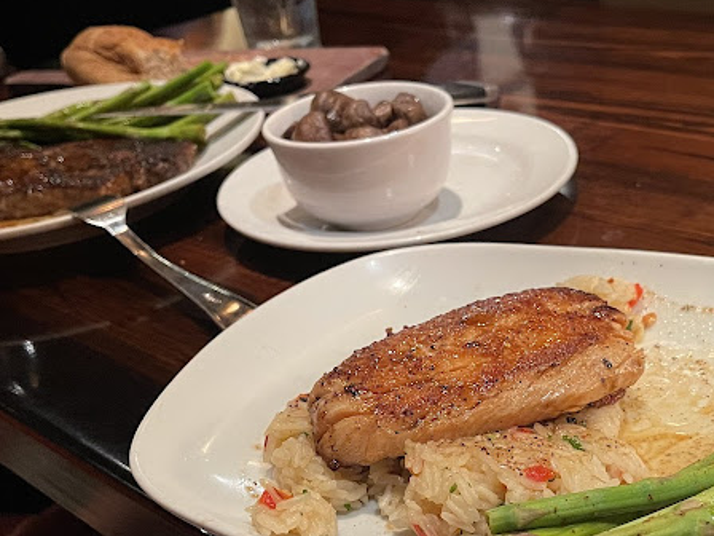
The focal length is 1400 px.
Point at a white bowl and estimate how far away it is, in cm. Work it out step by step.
Position in the image: (367, 161)
Opposite edges: (282, 177), (450, 147)
Apparent size = √((450 - 282)² + (177 - 147)²) = 171 px
Actual size ≈ 8.0 cm
Depth = focal length · actual size / apparent size = 1400 · 8.0 / 171 = 65.5 cm
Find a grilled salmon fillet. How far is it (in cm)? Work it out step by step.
Position in the image: (474, 374)
Opposite edges: (311, 418), (630, 332)
Apparent size = √((630 - 311)² + (418 - 332)²) = 330 px
Actual size ≈ 12.2 cm
Depth = focal length · actual size / apparent size = 1400 · 12.2 / 330 = 51.8 cm
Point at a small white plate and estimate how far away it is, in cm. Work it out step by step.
Position in the image: (462, 208)
Opposite edges: (230, 224), (574, 157)
Apparent size = √((574 - 230)² + (224 - 157)²) = 350 px
Actual size ≈ 17.9 cm
Depth = focal length · actual size / apparent size = 1400 · 17.9 / 350 = 71.6 cm
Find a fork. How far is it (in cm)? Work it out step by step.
Position in the image: (160, 265)
Opposite edges: (85, 204), (239, 318)
Apparent size = √((239 - 85)² + (318 - 204)²) = 192 px
Actual size ≈ 8.7 cm
Depth = focal length · actual size / apparent size = 1400 · 8.7 / 192 = 63.4 cm
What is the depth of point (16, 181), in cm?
71.1
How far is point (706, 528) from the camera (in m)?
0.442
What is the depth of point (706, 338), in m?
0.556
